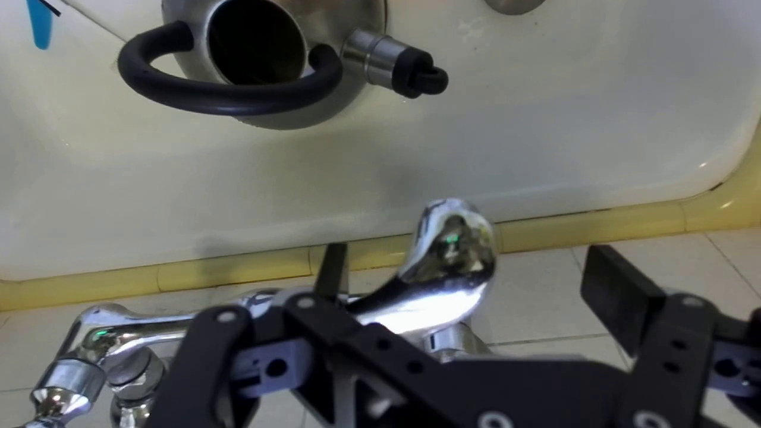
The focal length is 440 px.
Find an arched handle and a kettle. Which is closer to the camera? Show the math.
Arched handle: pixel (202, 97), depth ≈ 24.5 cm
Kettle: pixel (281, 58), depth ≈ 34.7 cm
Compare the depths: 24.5 < 34.7
Closer: arched handle
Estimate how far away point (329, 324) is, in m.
0.104
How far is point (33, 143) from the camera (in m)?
0.487
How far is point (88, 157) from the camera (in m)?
0.511
